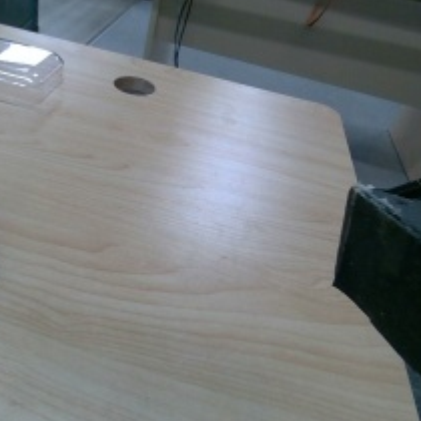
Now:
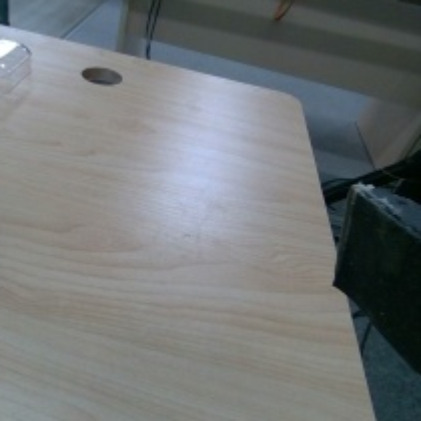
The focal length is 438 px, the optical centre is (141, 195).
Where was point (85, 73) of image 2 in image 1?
[117, 82]
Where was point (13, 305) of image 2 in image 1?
[44, 330]
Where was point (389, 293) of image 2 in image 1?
on the gripper
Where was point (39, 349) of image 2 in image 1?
[71, 380]
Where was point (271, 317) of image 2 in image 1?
[315, 351]
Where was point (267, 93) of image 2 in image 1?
[305, 104]
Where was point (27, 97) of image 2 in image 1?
[59, 107]
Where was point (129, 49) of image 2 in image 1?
[157, 54]
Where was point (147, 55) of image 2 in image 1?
[175, 61]
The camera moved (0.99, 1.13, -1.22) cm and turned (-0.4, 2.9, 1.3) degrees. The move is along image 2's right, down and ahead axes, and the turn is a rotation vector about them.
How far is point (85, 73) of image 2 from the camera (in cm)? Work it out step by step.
Same point in image 1: (117, 82)
Lens distortion: small
Without the rotation = (117, 82) rotated by (0.4, -2.9, -1.3) degrees = (92, 79)
Parallax in x = 92 - 85 = 7 px, too small to triangulate
Depth by eye ≈ 51.6 cm
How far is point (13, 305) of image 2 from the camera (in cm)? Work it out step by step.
Same point in image 1: (44, 330)
Lens distortion: small
Without the rotation = (44, 330) rotated by (0.4, -2.9, -1.3) degrees = (24, 331)
Parallax in y = 331 - 305 = 26 px
Pixels from centre = 331 - 195 = 136 px
Depth = (focal length · move down - pixels from centre · move ahead) / parallax = (438 · 1.13 - 136 · (-1.22)) / 26 = (494.94 - (-165.92)) / 26 = 660.86 / 26 = 25.4 cm
